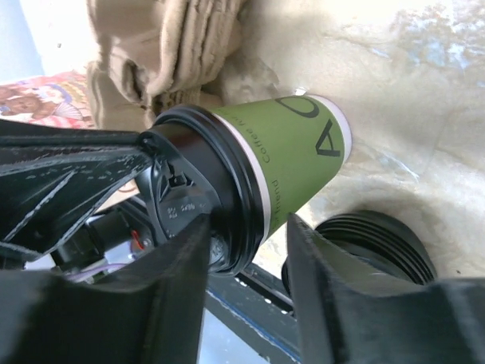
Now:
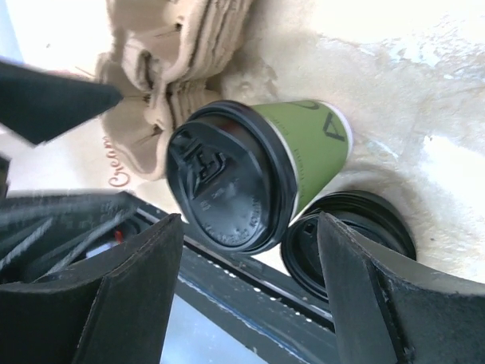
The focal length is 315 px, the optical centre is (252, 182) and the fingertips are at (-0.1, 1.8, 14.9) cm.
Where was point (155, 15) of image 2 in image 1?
[142, 17]
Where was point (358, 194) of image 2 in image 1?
[369, 218]
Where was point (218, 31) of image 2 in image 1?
[203, 37]
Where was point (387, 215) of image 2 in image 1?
[401, 246]
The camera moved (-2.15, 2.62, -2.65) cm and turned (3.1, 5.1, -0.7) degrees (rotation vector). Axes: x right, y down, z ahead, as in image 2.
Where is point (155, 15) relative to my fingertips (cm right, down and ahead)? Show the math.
Match in image 1: (142, 17)
Lens distortion: small
Without the rotation = (142, 17) rotated by (-3.1, -5.1, 0.7) degrees = (115, 31)
Disparity in x = 115 - 155 = -40 px
Pixels from centre = 115 - 252 = -137 px
Depth = (focal length × move right - pixels from centre × move ahead) / disparity = (315 × (-2.15) - (-137) × (-2.65)) / (-40) = (-677.25 - 363.05) / (-40) = -1040.3 / (-40) = 26.0 cm
Right of the camera = (x - centre x) × depth / focal length = (155 - 252) × 26.0 / 315 = -8.0 cm
Down from the camera = (y - centre y) × depth / focal length = (15 - 182) × 26.0 / 315 = -13.8 cm
Offset = (right, down, depth) - fingertips = (-8.0, -13.8, 26.0) - (-0.1, 1.8, 14.9) = (-7.9, -15.6, 11.1) cm
Would the fingertips close on that exact spot? no
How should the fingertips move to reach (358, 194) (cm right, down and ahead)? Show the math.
Match in image 1: (369, 218)
Lens distortion: small
Without the rotation = (369, 218) rotated by (-3.1, -5.1, 0.7) degrees = (338, 235)
Disparity in y = 235 - 194 = 41 px
Pixels from centre = 235 - 182 = 53 px
Depth = (focal length × move down - pixels from centre × move ahead) / disparity = (315 × 2.62 - 53 × (-2.65)) / 41 = (825.3 - (-140.45)) / 41 = 965.75 / 41 = 23.6 cm
Right of the camera = (x - centre x) × depth / focal length = (358 - 252) × 23.6 / 315 = 7.9 cm
Down from the camera = (y - centre y) × depth / focal length = (194 - 182) × 23.6 / 315 = 0.9 cm
Offset = (right, down, depth) - fingertips = (7.9, 0.9, 23.6) - (-0.1, 1.8, 14.9) = (8.0, -0.9, 8.7) cm
Would the fingertips close on that exact spot? no
